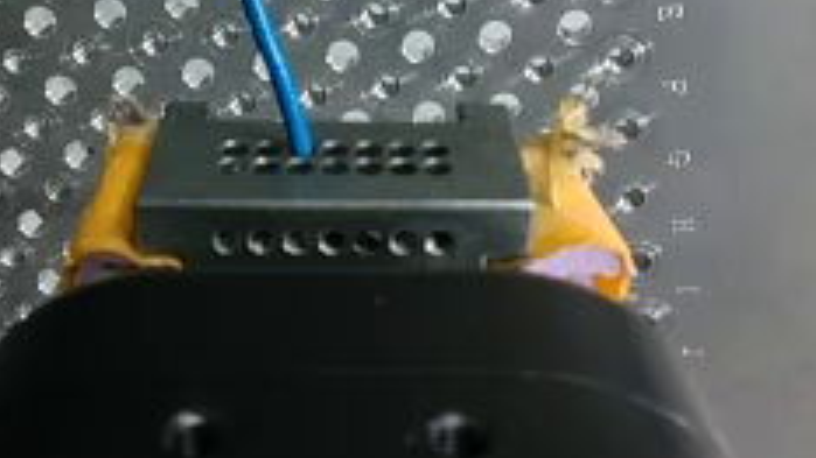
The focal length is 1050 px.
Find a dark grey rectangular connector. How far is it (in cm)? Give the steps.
Pixel: (408, 197)
Edges: (141, 187), (527, 187)
Span in the image = 527 - 141 = 386 px
Real span ~ 4.2 cm
Distance = focal length * real span / span in the image = 1050 * 4.2 / 386 = 11.4 cm
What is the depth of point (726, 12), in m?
0.260
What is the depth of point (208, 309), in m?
0.083
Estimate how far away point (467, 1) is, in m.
0.268
